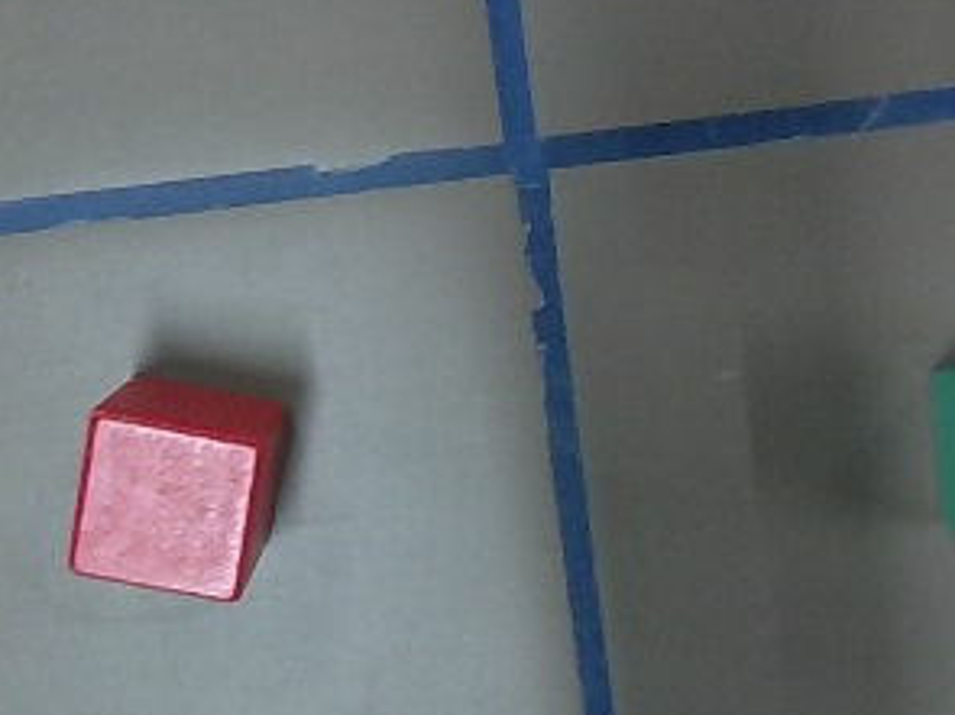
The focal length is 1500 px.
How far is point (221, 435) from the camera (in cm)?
40.4
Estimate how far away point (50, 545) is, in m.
0.456
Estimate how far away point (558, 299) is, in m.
0.432
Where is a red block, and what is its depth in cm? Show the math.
Location: (182, 454)
Opposite edges: (160, 586), (196, 385)
Span in the image = √((196 − 160)² + (586 − 385)²) = 204 px
Physical span ≈ 5.8 cm
Depth = focal length × physical span / span in the image = 1500 × 5.8 / 204 = 42.6 cm
